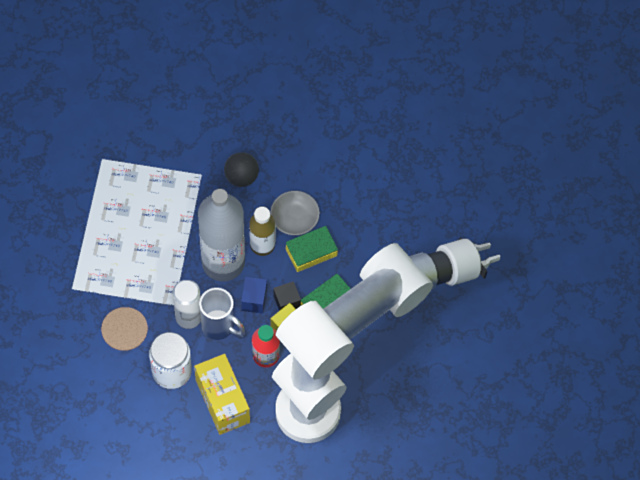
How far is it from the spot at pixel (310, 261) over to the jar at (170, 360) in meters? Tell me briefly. 0.38 m
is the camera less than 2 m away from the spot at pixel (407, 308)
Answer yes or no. No
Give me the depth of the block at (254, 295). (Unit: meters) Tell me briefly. Depth: 4.30 m.
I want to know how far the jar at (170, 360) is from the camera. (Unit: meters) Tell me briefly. Depth: 4.17 m.
